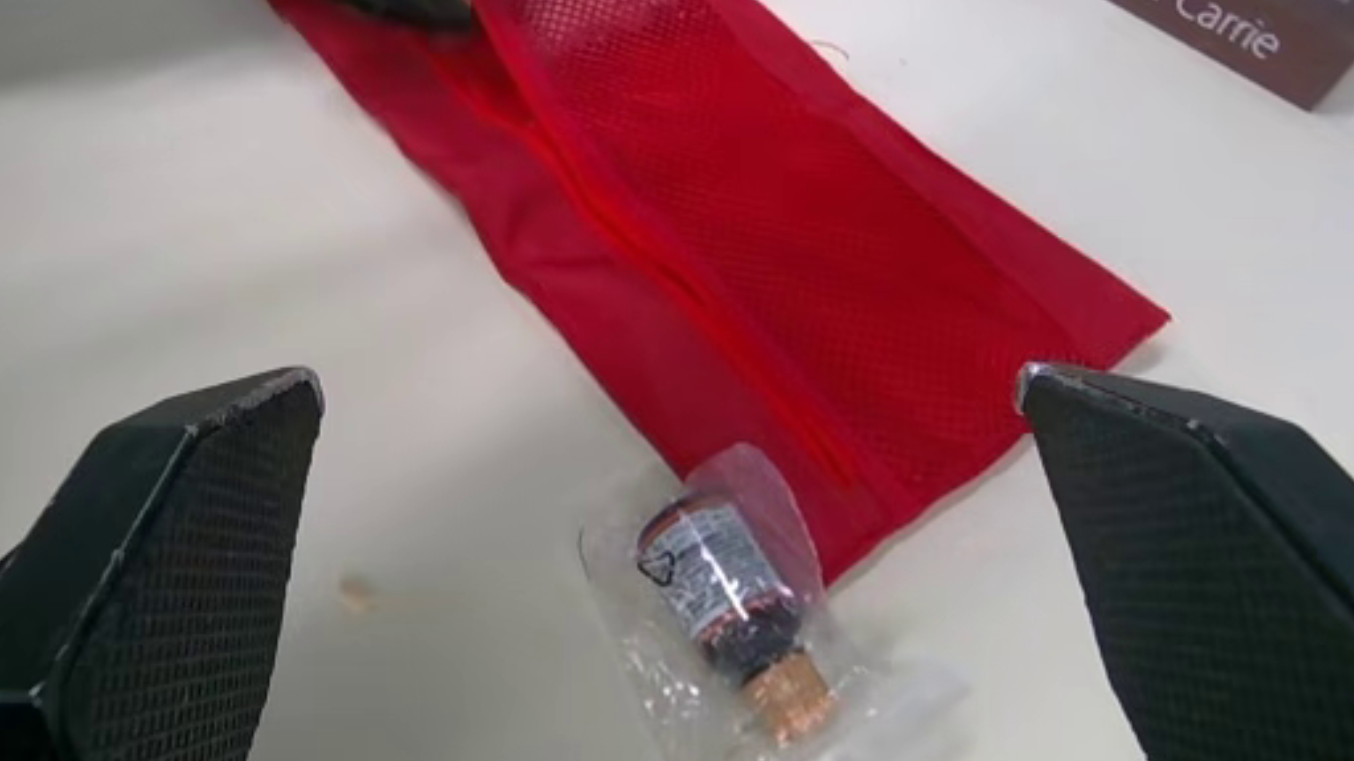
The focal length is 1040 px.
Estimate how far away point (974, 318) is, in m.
0.345
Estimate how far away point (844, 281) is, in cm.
34.8
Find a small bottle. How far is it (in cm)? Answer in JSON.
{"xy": [728, 598], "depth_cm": 26.3}
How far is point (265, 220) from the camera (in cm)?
33.9
